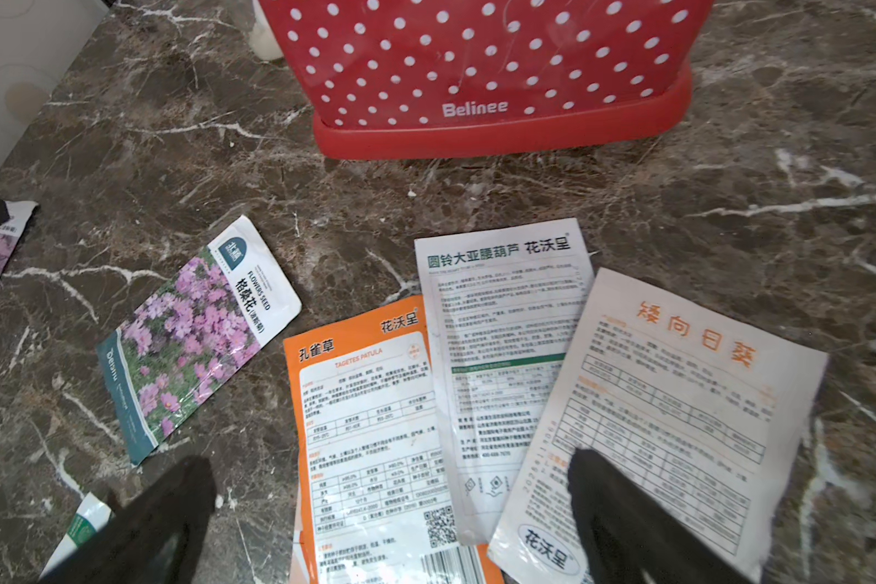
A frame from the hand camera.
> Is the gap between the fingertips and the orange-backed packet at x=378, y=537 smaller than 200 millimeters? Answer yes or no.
Yes.
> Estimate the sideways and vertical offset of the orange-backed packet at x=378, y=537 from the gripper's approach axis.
Left by 7 millimeters, down by 139 millimeters.
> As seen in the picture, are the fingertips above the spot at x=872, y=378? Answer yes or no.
No.
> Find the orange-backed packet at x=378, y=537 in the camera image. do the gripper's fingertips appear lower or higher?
Higher.
